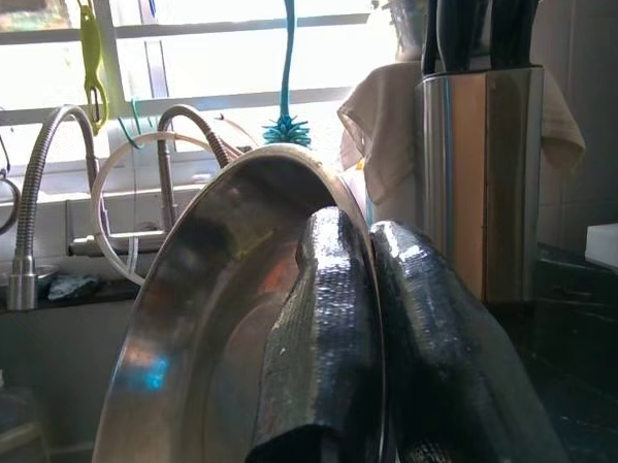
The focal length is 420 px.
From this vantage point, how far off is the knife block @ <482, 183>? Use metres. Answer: In camera coordinates, the knife block @ <482, 183> has a depth of 0.38 m.
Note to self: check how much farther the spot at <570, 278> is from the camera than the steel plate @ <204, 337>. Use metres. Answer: How much farther the spot at <570, 278> is than the steel plate @ <204, 337> from the camera: 0.26 m.
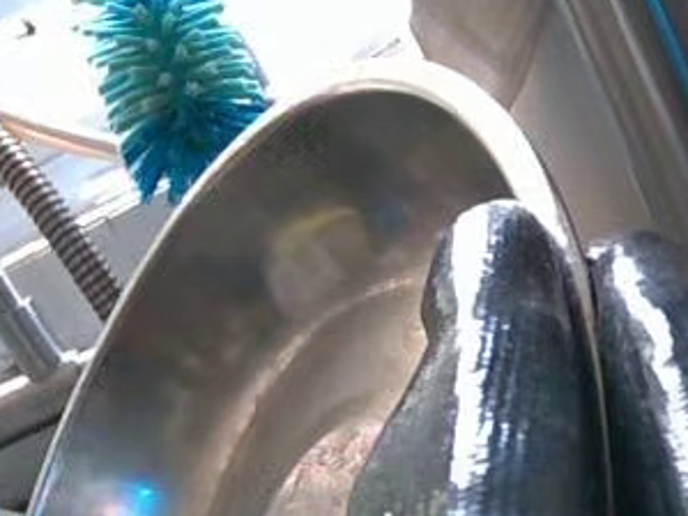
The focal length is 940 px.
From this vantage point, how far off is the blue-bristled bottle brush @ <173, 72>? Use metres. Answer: In camera coordinates, the blue-bristled bottle brush @ <173, 72> has a depth of 0.34 m.
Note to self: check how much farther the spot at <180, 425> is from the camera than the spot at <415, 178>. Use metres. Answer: How much farther the spot at <180, 425> is than the spot at <415, 178> from the camera: 0.06 m.
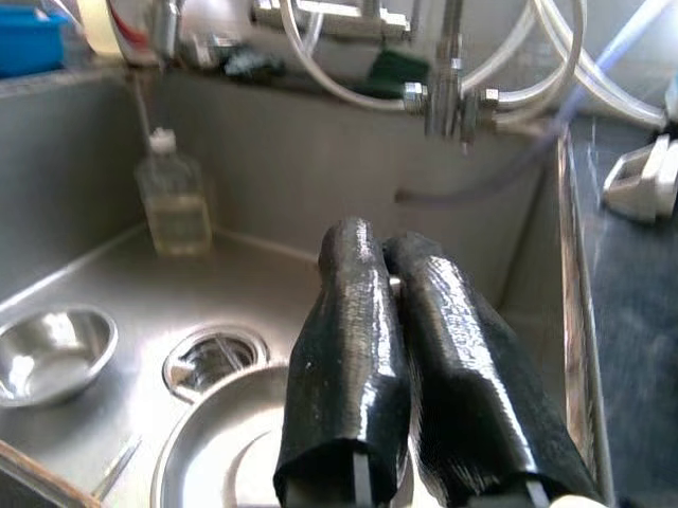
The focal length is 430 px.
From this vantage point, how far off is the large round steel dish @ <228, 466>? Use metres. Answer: In camera coordinates, the large round steel dish @ <228, 466> has a depth of 0.34 m.
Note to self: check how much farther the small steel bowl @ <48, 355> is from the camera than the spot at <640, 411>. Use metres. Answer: How much farther the small steel bowl @ <48, 355> is than the spot at <640, 411> from the camera: 0.30 m.
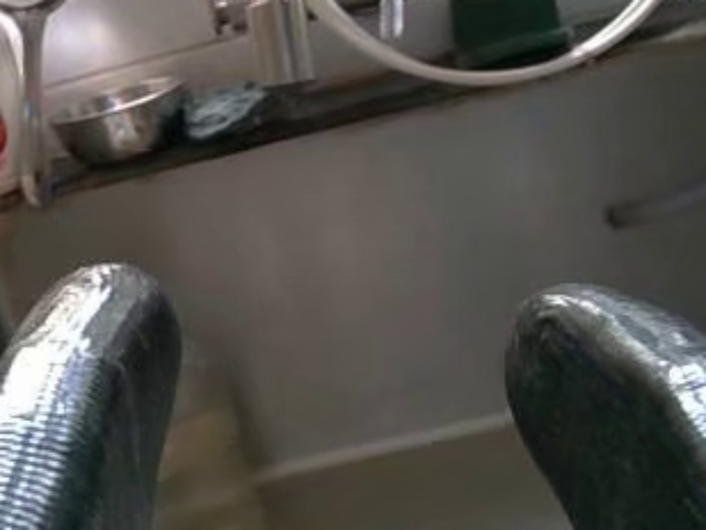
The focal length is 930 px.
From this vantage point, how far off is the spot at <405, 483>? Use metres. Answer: In camera coordinates, the spot at <405, 483> has a depth of 0.58 m.
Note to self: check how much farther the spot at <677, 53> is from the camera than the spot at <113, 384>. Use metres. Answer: How much farther the spot at <677, 53> is than the spot at <113, 384> from the camera: 0.45 m.
